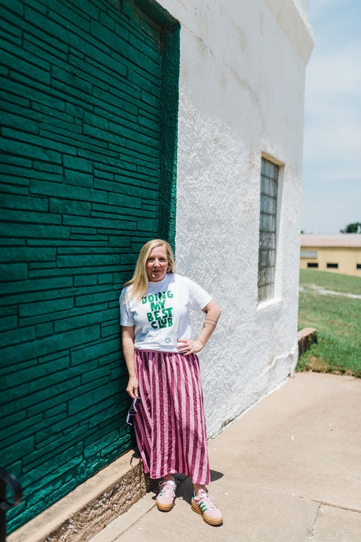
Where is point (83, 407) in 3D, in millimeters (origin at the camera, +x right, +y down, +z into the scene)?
(-578, 812, 2785)

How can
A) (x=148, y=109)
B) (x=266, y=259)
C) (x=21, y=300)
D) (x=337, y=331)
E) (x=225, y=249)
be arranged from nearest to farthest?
(x=21, y=300) → (x=148, y=109) → (x=225, y=249) → (x=266, y=259) → (x=337, y=331)

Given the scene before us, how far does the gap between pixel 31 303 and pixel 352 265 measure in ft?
140

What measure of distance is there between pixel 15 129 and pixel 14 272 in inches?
26.8

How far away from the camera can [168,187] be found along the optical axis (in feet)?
11.5

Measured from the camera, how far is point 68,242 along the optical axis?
103 inches

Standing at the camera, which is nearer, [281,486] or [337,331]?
[281,486]

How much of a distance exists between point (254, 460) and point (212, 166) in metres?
2.53

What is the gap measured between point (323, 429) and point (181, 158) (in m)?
3.00

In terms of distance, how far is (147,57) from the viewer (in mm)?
3336

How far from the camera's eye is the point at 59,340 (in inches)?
101

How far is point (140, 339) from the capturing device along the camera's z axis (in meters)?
3.08

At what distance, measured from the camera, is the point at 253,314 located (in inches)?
205

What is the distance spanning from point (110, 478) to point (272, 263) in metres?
4.06

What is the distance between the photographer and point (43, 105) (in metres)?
2.40

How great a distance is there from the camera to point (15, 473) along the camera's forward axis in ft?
7.47

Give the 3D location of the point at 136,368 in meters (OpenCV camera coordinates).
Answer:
(-0.29, 0.65, 3.12)

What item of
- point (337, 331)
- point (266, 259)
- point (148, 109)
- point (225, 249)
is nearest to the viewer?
point (148, 109)

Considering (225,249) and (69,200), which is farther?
(225,249)

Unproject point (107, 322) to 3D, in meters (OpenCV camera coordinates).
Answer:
(-0.47, 0.33, 3.00)

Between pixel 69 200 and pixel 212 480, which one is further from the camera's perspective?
pixel 212 480

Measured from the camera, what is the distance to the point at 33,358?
2.38 meters

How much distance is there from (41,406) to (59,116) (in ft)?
5.06
